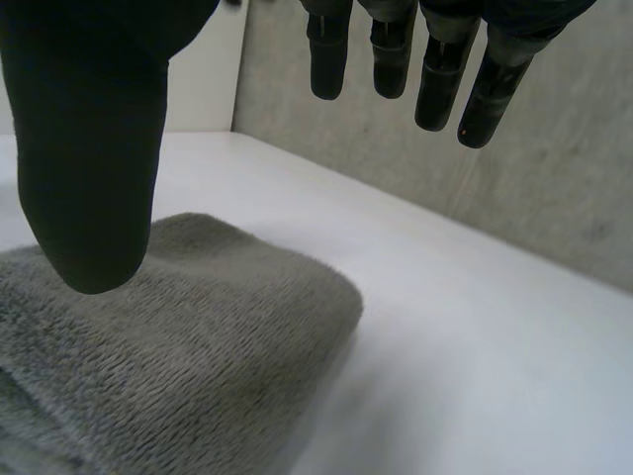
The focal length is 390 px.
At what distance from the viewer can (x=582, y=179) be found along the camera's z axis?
1.874 feet

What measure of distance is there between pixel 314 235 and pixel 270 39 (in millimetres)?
563

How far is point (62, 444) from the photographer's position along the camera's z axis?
0.182m

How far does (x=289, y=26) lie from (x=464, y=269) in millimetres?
627

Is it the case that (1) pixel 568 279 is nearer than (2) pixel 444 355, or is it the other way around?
(2) pixel 444 355

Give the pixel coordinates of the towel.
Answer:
(189, 346)

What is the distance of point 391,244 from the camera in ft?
1.735

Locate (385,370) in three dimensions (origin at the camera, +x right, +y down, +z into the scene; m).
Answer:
(0.056, 0.105, 0.300)

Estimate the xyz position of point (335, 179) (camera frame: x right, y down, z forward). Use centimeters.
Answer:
(4.5, -10.8, 76.9)

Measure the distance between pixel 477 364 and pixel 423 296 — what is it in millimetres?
102

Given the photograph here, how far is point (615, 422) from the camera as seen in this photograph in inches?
11.90

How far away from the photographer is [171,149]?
0.716 m

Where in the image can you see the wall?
(445, 178)

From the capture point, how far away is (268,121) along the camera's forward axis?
0.907m

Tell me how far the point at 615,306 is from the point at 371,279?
0.351 metres

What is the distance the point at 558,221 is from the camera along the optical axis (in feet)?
1.970

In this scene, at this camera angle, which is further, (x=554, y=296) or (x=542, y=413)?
(x=554, y=296)

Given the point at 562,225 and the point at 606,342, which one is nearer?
the point at 606,342

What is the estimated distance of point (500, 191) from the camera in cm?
64.2
